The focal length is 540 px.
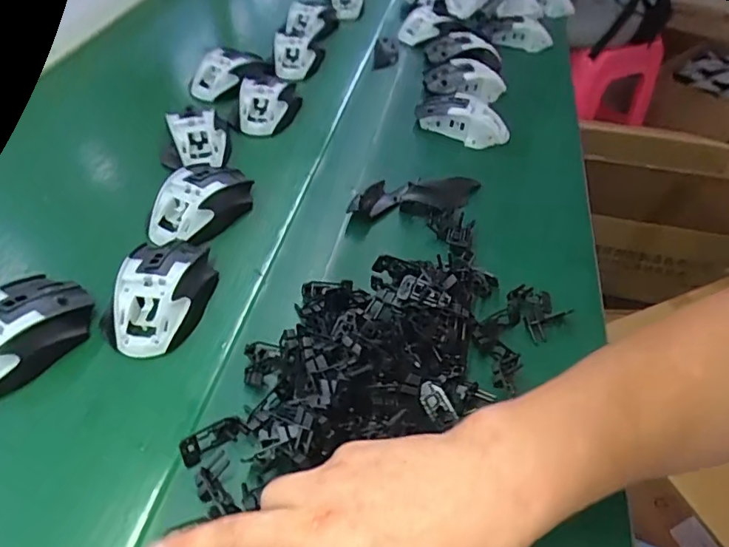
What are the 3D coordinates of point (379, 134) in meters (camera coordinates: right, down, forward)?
(0.018, -0.167, 0.644)

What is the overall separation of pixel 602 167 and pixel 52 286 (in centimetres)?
76.1

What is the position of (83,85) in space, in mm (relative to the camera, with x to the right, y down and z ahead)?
(-550, -368, 1047)

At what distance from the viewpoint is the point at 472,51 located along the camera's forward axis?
0.691 m

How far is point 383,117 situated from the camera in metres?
0.640

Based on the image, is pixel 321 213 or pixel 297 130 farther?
pixel 297 130

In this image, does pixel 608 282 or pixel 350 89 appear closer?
pixel 350 89

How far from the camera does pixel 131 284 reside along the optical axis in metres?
0.420

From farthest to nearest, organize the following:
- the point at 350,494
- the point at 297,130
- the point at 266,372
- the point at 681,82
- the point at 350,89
the point at 681,82
the point at 350,89
the point at 297,130
the point at 266,372
the point at 350,494

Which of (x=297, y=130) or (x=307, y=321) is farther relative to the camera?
(x=297, y=130)

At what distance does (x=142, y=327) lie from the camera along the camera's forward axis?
16.40 inches

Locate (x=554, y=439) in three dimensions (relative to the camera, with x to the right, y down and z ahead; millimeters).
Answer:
(95, 83, 269)

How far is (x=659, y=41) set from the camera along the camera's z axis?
3.918ft

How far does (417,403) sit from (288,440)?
92mm

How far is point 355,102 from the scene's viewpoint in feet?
2.206

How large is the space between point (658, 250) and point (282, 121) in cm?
76.8

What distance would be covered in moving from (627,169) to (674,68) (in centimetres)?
83.3

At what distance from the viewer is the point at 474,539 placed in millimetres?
247

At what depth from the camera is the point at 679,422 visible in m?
0.302

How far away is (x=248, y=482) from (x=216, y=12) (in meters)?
1.029

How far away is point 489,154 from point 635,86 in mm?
947

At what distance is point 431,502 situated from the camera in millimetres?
253

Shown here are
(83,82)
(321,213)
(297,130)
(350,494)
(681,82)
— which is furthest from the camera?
(681,82)
